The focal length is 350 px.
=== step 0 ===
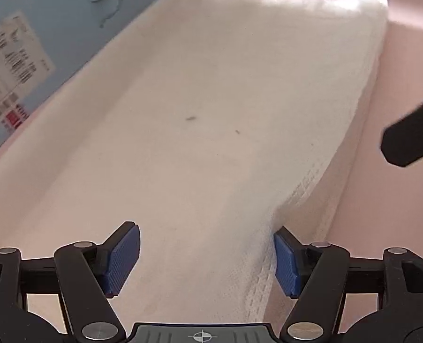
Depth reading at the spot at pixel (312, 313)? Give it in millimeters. About 69 mm from the camera.
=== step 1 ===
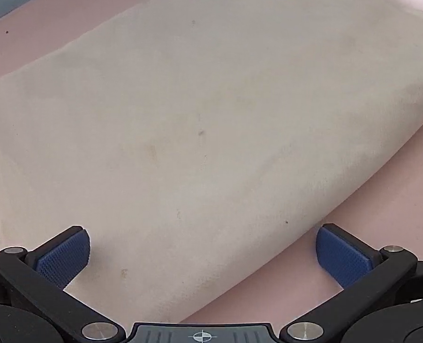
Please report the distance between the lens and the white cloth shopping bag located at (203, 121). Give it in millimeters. Looks like 198 mm.
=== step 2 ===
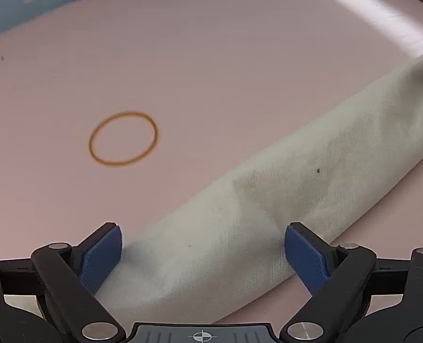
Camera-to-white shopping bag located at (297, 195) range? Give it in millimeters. It's roughly 160 mm from the lens.
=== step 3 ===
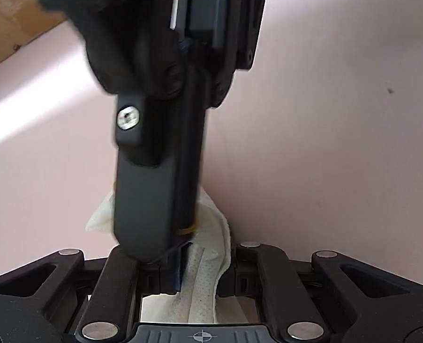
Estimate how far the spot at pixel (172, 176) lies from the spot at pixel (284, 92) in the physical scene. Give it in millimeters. Best guess: 124 mm.
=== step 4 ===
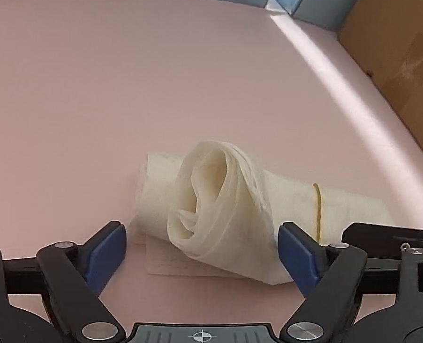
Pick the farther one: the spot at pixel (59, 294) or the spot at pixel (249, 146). Looks like the spot at pixel (249, 146).
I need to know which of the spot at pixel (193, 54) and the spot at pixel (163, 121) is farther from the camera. It's the spot at pixel (193, 54).
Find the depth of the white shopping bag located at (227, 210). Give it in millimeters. Close to 132 mm.
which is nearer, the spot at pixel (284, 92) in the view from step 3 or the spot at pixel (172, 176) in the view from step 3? The spot at pixel (172, 176) in the view from step 3 is in front.
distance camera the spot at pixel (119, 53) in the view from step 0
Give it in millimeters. Maybe 327 mm.
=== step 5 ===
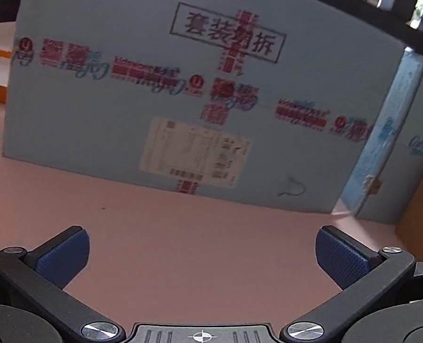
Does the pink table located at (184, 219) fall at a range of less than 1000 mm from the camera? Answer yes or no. yes
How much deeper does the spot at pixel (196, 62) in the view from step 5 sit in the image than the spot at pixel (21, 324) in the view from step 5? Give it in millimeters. 315 mm.
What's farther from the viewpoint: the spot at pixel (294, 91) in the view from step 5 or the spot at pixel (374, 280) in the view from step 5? Farther: the spot at pixel (294, 91) in the view from step 5
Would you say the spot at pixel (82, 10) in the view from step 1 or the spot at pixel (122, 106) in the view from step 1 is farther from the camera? Looks like the spot at pixel (82, 10) in the view from step 1.
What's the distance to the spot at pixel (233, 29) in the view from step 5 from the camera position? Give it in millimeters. About 363 mm.
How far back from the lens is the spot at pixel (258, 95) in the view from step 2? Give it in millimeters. It's roughly 233 mm from the lens.
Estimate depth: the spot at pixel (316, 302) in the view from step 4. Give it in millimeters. 74 mm from the camera.
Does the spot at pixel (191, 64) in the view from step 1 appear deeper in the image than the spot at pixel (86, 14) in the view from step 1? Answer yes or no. no
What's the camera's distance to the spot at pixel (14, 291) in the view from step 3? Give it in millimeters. It's roughly 76 mm from the lens.
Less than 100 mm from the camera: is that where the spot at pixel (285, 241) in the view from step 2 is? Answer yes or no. no
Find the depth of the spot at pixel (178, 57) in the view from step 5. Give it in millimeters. 368 mm.
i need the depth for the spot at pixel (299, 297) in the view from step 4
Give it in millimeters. About 184 mm from the camera.
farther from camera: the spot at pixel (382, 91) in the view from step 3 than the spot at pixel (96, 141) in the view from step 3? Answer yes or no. no
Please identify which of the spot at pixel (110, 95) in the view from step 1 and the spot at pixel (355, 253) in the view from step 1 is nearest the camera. The nearer one is the spot at pixel (355, 253) in the view from step 1.
